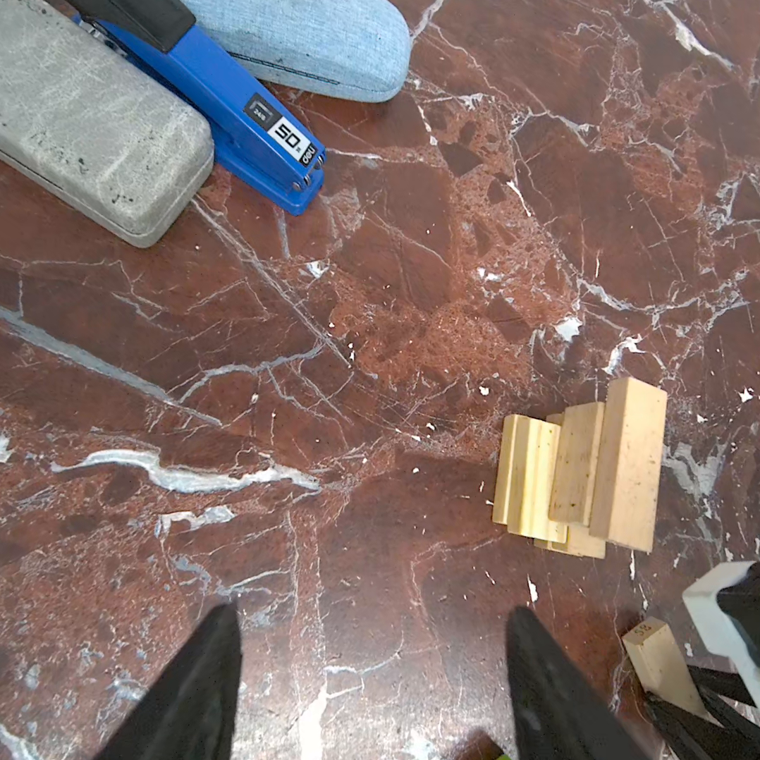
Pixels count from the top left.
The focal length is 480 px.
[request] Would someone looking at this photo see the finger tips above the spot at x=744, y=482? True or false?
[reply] False
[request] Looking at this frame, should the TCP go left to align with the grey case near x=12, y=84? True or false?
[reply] True
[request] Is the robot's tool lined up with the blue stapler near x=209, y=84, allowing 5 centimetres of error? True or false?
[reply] False
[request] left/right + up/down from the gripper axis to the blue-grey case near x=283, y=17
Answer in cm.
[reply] 4.8 centimetres to the left, 13.1 centimetres up
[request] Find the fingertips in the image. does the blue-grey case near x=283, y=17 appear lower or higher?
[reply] Higher
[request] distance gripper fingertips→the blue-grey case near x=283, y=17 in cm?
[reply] Approx. 28.9 centimetres
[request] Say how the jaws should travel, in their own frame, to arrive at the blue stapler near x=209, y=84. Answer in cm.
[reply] 8.0 centimetres to the left, 9.9 centimetres up, 20.7 centimetres forward
